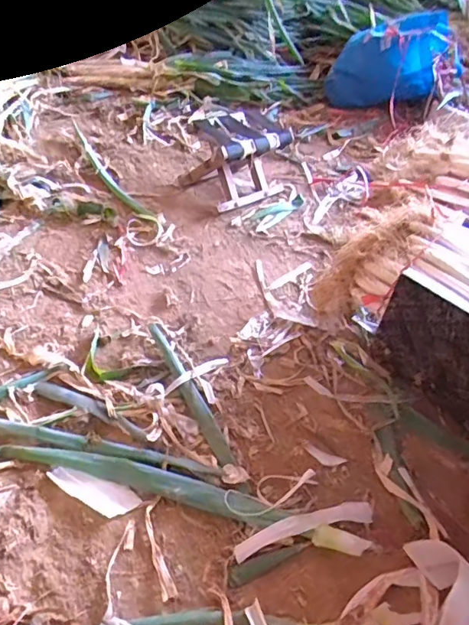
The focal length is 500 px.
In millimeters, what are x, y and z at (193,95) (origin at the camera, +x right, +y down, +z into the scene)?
(-135, -712, 1665)

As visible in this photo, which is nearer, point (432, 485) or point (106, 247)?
point (432, 485)

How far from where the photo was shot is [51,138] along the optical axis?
60.27 inches

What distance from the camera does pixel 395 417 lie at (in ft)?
3.063

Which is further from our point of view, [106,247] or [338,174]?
[338,174]

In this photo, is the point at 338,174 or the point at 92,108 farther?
the point at 92,108

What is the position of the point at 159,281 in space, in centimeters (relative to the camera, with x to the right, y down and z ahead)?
(-17.1, -6.9, 114.6)

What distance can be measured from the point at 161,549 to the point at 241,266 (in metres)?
0.667

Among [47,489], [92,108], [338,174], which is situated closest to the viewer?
[47,489]

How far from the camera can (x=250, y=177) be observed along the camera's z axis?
138.4 centimetres

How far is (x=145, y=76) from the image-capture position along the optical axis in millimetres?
1706

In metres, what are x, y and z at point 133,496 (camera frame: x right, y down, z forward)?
(-0.163, 0.297, 0.803)

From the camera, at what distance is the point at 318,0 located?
193.6 cm

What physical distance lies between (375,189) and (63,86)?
3.488 ft

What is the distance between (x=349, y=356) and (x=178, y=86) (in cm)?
114.4

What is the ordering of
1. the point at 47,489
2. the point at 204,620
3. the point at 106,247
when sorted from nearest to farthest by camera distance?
the point at 204,620
the point at 47,489
the point at 106,247

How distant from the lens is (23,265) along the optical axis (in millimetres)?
1140

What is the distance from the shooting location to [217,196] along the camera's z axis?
4.618 ft

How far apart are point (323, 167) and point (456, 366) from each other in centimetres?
83.8

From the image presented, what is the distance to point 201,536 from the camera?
30.27 inches

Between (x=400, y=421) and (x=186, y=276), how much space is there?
56.3 cm

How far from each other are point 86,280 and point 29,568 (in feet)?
1.974

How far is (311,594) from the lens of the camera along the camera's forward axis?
0.727 metres
